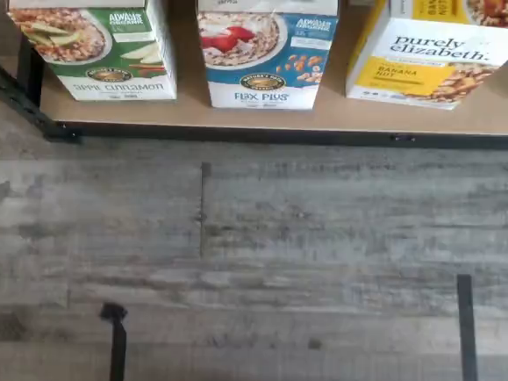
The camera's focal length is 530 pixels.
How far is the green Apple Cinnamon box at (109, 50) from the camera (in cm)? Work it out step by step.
Physical size ~ 14.0 cm
Endpoints: (36, 50), (171, 50)
Size in the image = 171 - 36 = 135 px
Distance from the camera = focal length * physical size / size in the image = 530 * 14.0 / 135 = 55.0 cm
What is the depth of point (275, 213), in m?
0.721
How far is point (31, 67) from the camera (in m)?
0.629
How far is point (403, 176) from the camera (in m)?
0.722
